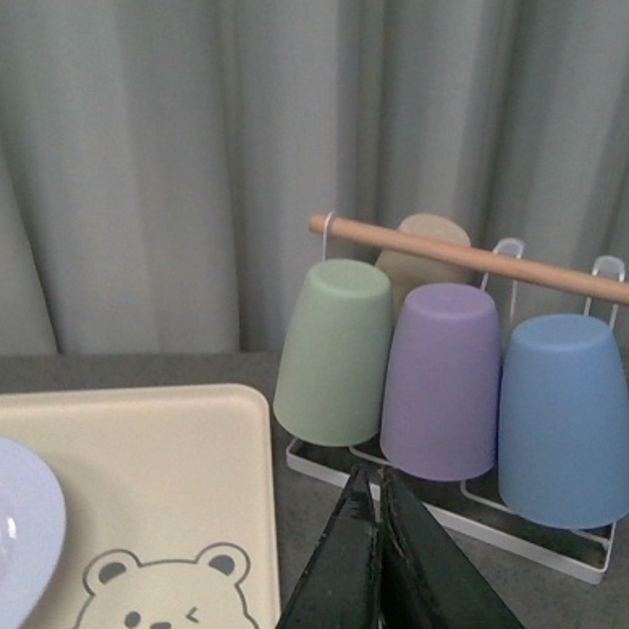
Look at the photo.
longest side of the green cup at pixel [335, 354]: 123 millimetres
